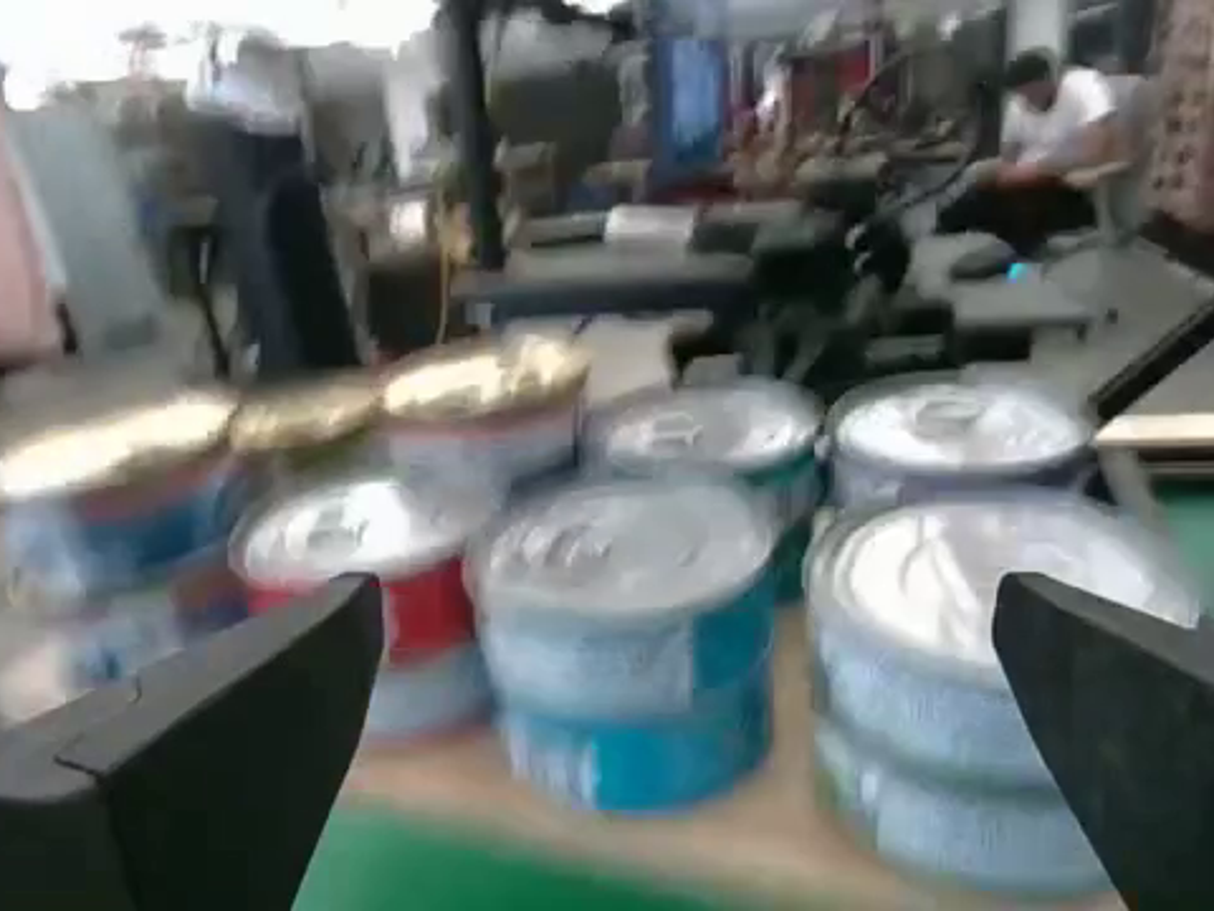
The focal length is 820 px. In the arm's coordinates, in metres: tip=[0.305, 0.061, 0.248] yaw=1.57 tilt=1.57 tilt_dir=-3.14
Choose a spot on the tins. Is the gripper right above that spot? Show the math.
Tins: pixel (625, 621)
Going straight down, the gripper lands at: (713, 893)
Error right in the picture: about -0.013 m
Error up in the picture: about 0.075 m
Picture right, in the arm's axes = (cos(yaw), sin(yaw)) = (cos(1.57), sin(1.57)) = (0.001, 1.000)
Picture up, in the arm's axes = (-sin(yaw), cos(yaw)) = (-1.000, 0.001)
Move = error right * picture right + error up * picture up = -0.013 * (0.001, 1.000) + 0.075 * (-1.000, 0.001) = (-0.075, -0.013) m
Target = tip + move = (0.305, 0.061) + (-0.075, -0.013) = (0.230, 0.048) m
Distance to move = sqrt((-0.075)^2 + (-0.013)^2) = 0.076 m
Lined up (within 0.02 m)? 0.076 >= 0.02, so no
